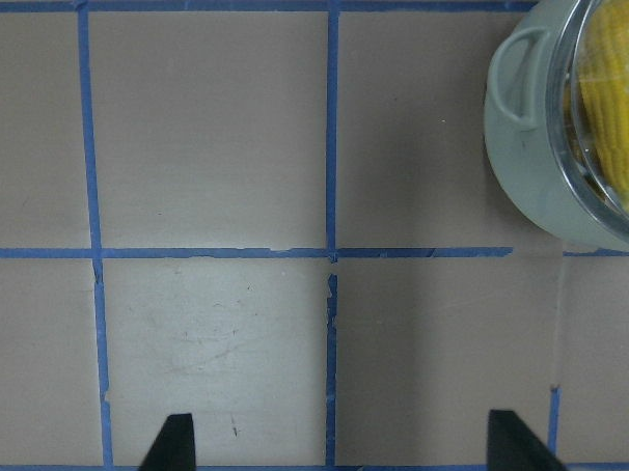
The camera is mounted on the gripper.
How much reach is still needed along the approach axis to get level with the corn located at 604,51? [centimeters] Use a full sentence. Along the gripper's pointing direction, the corn located at 604,51 lies ahead of the fingertips by 24.1 cm.
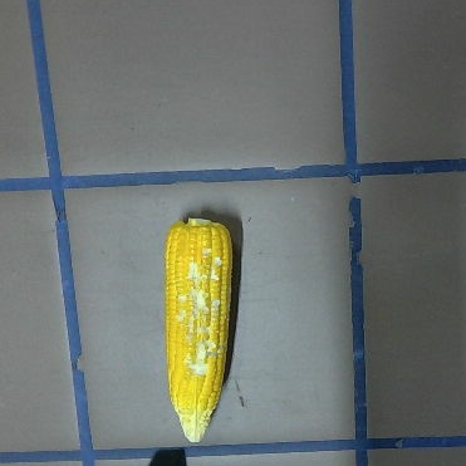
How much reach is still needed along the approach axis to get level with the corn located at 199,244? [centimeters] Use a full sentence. Along the gripper's pointing direction, the corn located at 199,244 lies ahead of the fingertips by 28.2 cm.
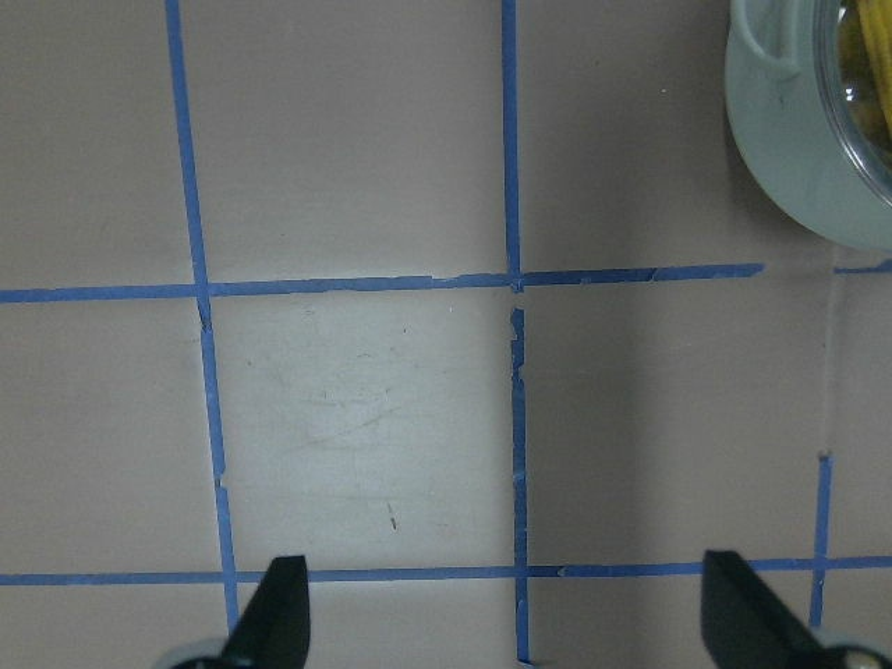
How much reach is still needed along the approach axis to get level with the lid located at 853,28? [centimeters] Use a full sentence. Along the gripper's pointing direction, the lid located at 853,28 lies ahead of the fingertips by 26.0 cm.
